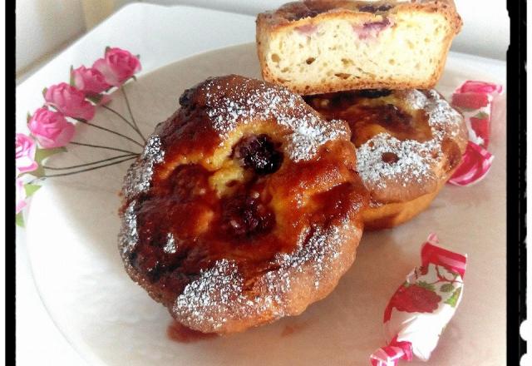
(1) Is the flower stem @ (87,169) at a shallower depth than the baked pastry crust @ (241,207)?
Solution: No.
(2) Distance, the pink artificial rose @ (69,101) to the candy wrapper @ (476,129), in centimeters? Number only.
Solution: 15.0
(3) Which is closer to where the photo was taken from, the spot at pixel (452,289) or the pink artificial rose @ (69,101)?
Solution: spot at pixel (452,289)
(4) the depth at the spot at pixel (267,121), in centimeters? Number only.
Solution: 23.8
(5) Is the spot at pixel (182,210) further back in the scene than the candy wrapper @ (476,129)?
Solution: No.
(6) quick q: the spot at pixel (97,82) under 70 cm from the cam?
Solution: Yes.
